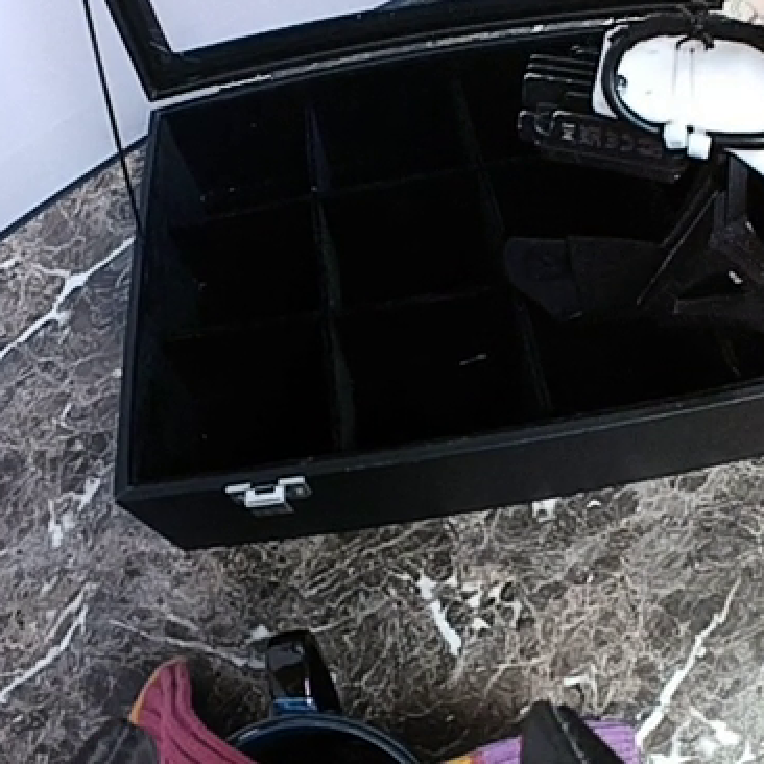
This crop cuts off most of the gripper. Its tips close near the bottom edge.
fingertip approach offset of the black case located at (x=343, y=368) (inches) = 9
